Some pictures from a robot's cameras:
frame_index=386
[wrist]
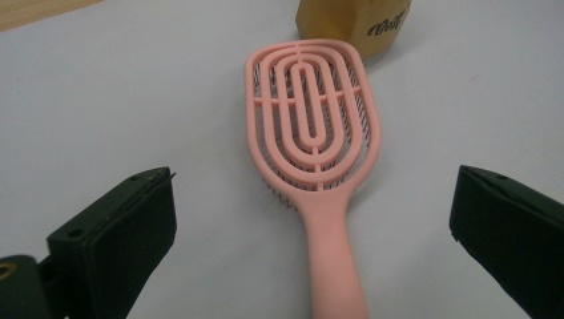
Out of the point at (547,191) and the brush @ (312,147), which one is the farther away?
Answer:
The point at (547,191).
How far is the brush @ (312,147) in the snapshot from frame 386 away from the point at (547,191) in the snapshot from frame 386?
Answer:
15.5 centimetres.
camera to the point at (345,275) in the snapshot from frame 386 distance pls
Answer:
13.0 centimetres.
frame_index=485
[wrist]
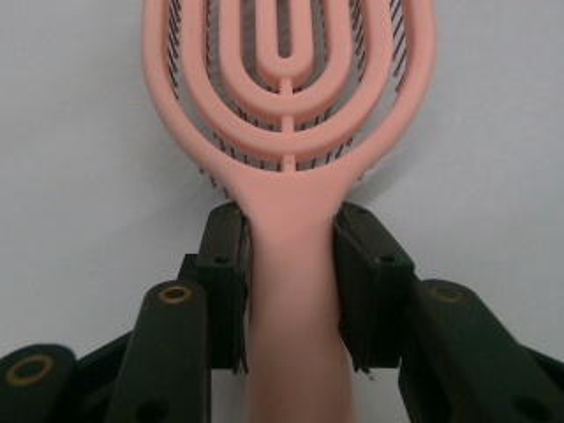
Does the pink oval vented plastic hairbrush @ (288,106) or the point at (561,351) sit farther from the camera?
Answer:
The point at (561,351).
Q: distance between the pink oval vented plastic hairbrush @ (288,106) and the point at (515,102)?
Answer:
9.5 centimetres.
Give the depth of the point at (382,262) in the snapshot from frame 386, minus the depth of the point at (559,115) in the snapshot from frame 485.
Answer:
2.2 centimetres.
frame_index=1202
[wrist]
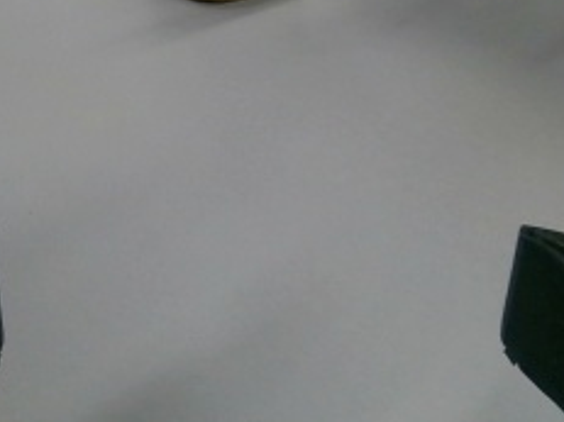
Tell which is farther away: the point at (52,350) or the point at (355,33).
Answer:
The point at (355,33).
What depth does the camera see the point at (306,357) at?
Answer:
15.7 centimetres.
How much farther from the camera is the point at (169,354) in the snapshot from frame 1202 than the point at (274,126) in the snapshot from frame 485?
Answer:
6.0 centimetres.
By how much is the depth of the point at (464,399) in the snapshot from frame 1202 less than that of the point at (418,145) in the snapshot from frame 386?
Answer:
3.4 centimetres.
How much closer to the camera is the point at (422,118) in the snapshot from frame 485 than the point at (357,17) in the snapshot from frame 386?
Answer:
5.6 centimetres.
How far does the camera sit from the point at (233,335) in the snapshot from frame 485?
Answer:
7.2 centimetres.
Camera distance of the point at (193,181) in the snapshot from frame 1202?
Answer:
19.4 centimetres.
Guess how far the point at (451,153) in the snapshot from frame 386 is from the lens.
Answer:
19.2 centimetres.
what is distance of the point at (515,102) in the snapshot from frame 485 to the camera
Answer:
13.6 centimetres.
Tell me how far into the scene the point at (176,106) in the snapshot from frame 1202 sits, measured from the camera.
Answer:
22.1 centimetres.
